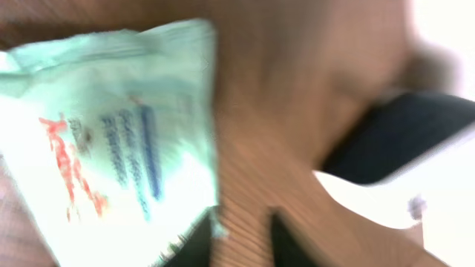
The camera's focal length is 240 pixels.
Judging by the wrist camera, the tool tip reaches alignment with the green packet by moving up.
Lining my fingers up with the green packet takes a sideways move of 0.045 m left.
